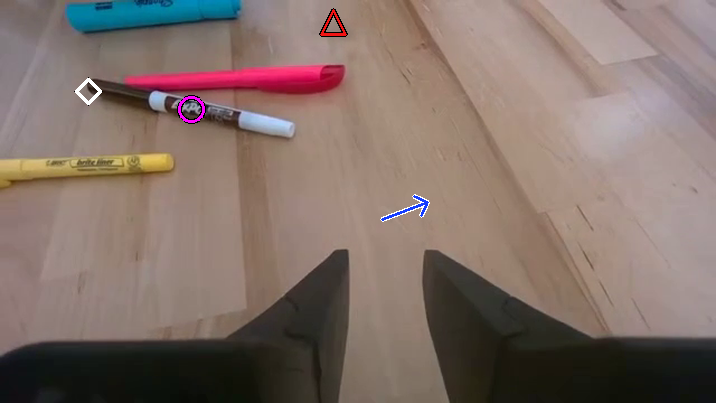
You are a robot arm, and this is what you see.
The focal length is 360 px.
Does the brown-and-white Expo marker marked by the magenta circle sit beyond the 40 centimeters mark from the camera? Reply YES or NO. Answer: NO
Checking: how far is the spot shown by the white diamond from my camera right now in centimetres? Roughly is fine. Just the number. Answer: 22
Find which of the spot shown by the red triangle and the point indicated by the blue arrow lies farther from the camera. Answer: spot shown by the red triangle
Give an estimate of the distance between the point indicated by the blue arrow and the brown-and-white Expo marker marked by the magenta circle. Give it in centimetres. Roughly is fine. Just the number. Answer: 14
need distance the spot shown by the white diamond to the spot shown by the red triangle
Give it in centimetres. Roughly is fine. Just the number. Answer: 17
